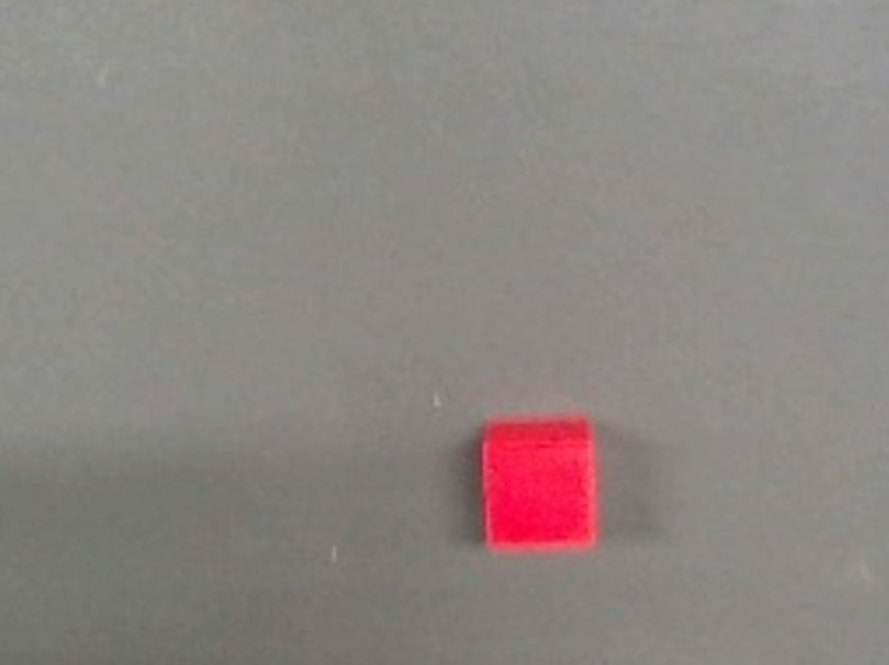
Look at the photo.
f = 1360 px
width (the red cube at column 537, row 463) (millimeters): 38
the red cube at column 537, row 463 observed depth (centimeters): 46
